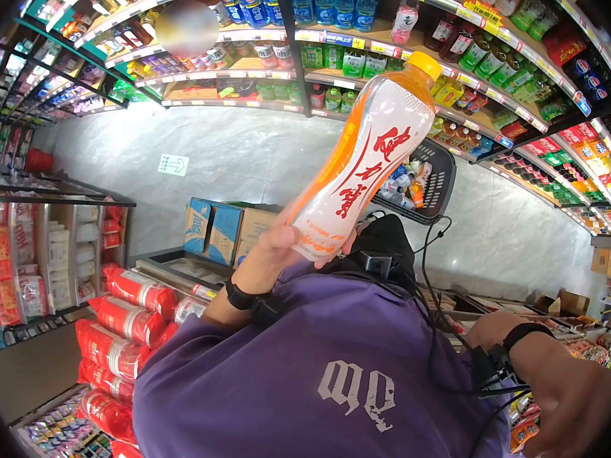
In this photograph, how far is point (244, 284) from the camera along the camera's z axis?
1.084 feet

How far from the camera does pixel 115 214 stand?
1.236 meters

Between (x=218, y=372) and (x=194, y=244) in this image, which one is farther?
(x=194, y=244)

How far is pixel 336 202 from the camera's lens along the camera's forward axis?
20.3cm

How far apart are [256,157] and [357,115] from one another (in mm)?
1337

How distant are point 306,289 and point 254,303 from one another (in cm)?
8.7

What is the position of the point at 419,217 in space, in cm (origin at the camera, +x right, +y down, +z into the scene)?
(51.4, -5.0, 96.8)

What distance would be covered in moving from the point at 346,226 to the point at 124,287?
0.647 meters

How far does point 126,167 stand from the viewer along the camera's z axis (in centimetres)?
143.5

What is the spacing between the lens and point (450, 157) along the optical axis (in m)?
0.915

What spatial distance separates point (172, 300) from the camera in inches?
22.52

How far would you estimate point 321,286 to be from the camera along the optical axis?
0.372 meters

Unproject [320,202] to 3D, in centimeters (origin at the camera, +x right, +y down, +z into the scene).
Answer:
(1.4, -2.3, 20.6)

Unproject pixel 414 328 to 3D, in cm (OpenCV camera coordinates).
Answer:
(16.9, 15.5, 31.4)

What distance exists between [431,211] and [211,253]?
3.264ft

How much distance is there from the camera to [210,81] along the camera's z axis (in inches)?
48.05

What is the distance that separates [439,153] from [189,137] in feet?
4.888

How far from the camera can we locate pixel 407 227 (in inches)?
56.39

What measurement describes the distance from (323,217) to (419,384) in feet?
0.770
